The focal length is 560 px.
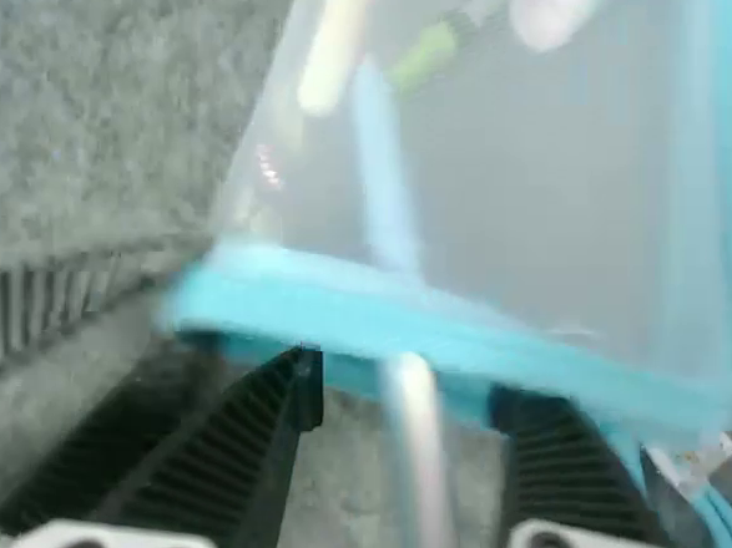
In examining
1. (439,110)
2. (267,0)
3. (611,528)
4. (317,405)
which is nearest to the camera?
(611,528)

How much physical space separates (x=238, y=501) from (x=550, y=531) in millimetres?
41

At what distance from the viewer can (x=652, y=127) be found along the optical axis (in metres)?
0.184

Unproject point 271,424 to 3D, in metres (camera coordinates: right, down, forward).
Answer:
(-0.016, 0.025, 0.093)

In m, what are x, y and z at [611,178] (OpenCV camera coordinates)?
(0.079, -0.031, 0.180)

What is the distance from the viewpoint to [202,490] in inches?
3.02

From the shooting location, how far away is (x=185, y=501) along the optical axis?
74 mm

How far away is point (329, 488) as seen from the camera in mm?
222

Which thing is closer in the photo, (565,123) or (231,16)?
(565,123)

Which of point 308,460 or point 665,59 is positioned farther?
point 308,460

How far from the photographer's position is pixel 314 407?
0.107 meters

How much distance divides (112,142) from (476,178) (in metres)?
0.133

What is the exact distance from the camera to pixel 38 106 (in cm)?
20.6

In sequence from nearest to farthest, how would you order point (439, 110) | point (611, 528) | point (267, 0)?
1. point (611, 528)
2. point (439, 110)
3. point (267, 0)

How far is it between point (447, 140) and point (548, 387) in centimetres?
9.4

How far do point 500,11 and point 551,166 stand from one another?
0.166 ft

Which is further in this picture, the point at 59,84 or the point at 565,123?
the point at 59,84

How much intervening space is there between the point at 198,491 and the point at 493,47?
0.500 feet

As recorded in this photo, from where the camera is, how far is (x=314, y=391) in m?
0.106

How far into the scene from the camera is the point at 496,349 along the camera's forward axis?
0.101m

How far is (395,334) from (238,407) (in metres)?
0.029

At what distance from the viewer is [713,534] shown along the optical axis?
0.225 meters

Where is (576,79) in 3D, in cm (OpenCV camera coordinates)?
(6.7, -6.2, 17.8)
